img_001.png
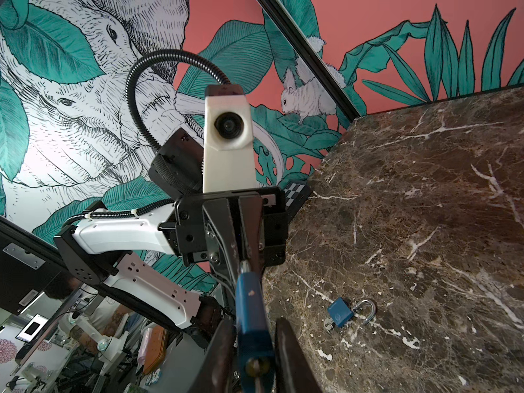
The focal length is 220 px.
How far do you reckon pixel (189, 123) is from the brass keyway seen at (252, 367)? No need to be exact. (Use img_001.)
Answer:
About 745 mm
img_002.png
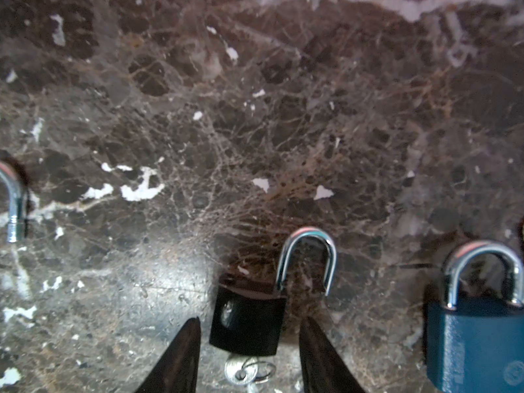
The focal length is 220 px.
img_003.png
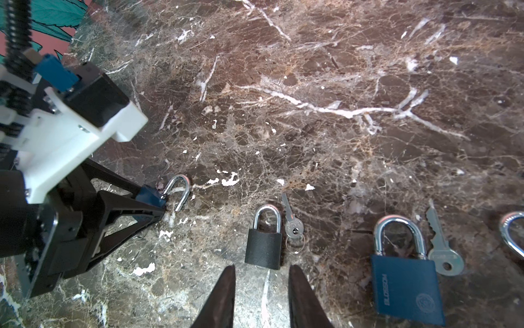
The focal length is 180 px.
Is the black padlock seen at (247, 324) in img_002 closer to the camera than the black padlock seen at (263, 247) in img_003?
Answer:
Yes
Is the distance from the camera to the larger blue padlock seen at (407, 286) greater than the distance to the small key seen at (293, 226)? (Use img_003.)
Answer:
No
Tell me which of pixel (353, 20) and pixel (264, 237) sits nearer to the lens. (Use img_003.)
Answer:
Pixel (264, 237)
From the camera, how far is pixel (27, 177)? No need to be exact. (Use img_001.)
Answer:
About 615 mm
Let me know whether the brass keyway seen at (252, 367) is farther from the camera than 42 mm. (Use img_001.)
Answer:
Yes
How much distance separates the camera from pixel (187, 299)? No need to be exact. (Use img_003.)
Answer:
About 182 mm
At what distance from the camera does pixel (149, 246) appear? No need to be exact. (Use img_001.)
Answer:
About 328 mm
